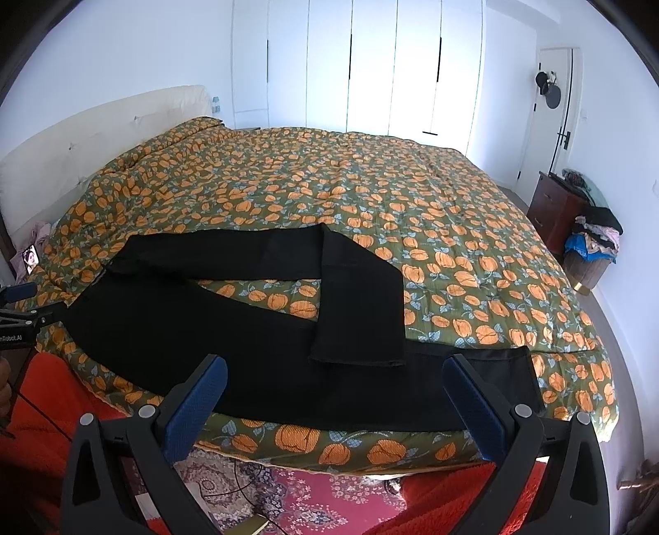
how far between the surface at (x=155, y=170) and the patterned pink rug located at (x=309, y=490) Roughly 129.8cm in a straight line.
Find the depth of the patterned pink rug located at (x=309, y=490). Its depth is about 50.6cm.
Does the surface at (x=421, y=82) lie farther from the camera than the surface at (x=155, y=170)? (Y/N) Y
Estimate how far from the lens the surface at (x=278, y=433) is. Somewhere near 24.4cm.
